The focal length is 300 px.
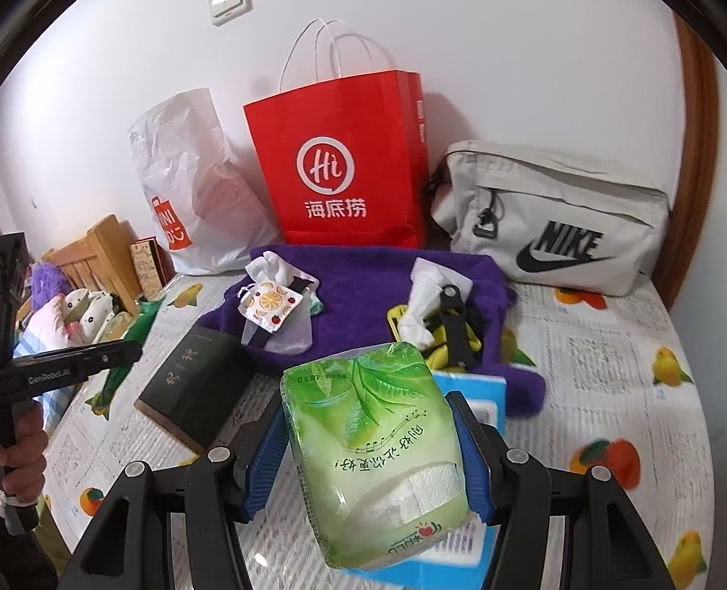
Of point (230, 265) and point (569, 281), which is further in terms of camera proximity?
point (230, 265)

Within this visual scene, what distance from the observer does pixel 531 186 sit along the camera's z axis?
309 millimetres

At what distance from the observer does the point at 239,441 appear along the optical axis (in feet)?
0.261

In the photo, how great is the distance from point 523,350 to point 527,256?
12.6cm

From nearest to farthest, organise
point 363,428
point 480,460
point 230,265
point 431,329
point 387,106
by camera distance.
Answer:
point 480,460, point 363,428, point 431,329, point 387,106, point 230,265

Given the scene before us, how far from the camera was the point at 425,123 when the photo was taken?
0.392 meters

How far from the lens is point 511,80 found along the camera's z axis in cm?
32.6

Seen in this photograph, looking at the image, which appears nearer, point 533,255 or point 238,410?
point 238,410

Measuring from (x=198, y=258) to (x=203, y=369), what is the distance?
11.15 inches

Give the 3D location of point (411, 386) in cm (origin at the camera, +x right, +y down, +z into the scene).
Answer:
(1.8, 3.3, 10.5)

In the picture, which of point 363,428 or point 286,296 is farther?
point 286,296

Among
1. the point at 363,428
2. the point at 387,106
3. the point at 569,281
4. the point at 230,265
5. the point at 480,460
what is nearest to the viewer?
the point at 480,460

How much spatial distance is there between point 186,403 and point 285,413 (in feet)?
0.630

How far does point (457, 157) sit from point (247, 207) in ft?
1.081

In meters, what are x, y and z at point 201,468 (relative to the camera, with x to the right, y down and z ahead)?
(-0.045, 0.046, 0.063)

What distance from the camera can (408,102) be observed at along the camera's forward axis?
1.058ft

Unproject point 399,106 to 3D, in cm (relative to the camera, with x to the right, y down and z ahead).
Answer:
(4.1, -22.4, 30.5)

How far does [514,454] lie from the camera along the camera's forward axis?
2.77 inches

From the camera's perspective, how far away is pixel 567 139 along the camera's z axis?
1.146 feet

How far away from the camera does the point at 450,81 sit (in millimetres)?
361

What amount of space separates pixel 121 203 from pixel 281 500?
100.7 cm

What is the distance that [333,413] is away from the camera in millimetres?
98

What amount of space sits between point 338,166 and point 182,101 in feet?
0.871
